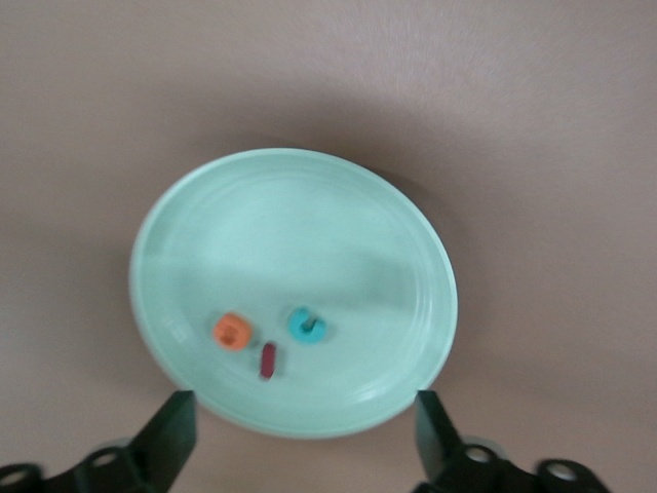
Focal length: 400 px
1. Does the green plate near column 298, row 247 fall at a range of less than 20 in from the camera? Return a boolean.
true
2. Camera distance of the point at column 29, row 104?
roughly 234 mm
